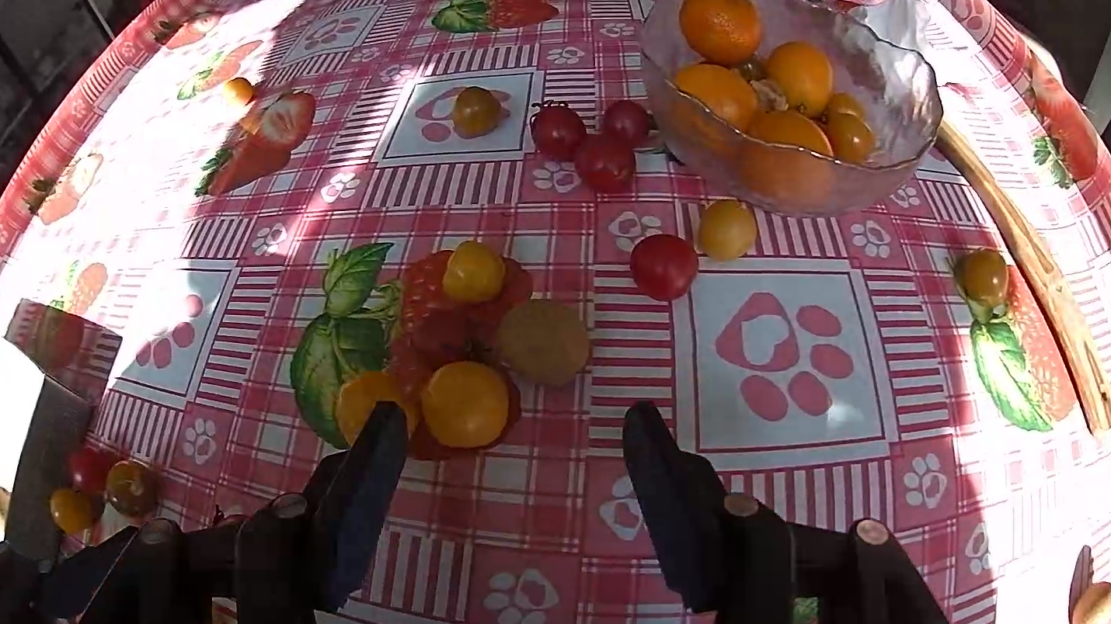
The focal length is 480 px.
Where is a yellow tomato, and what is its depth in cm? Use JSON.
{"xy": [465, 403], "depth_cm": 12.2}
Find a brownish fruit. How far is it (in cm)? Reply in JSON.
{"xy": [545, 343], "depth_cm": 13.0}
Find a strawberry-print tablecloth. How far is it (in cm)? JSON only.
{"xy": [526, 539], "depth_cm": 11.9}
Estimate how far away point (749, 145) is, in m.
0.122
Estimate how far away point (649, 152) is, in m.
0.184
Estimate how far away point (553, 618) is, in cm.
10.6
